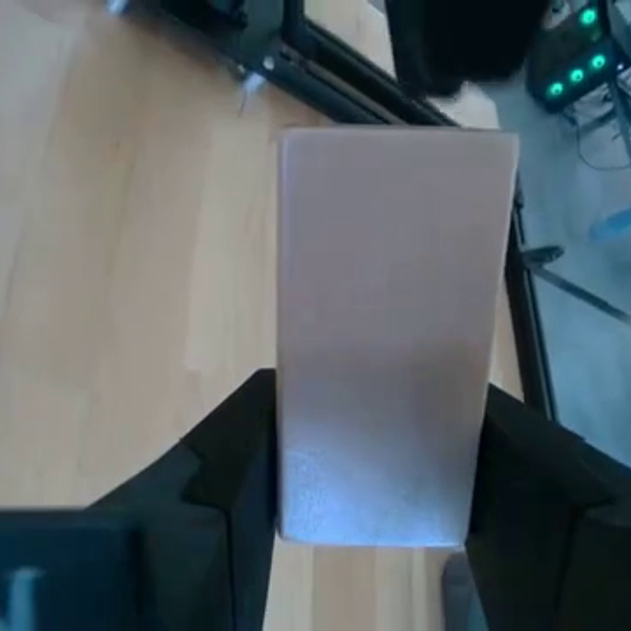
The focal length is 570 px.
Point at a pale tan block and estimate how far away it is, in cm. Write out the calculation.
Pixel: (391, 333)
Edges: (387, 545), (399, 126)
Apparent size = sqrt((399 - 387)^2 + (545 - 126)^2) = 419 px
Real size ≈ 5.9 cm
Depth = focal length * real size / apparent size = 570 * 5.9 / 419 = 8.0 cm
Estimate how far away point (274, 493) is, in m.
0.090
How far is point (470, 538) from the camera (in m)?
0.086
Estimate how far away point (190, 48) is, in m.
0.403
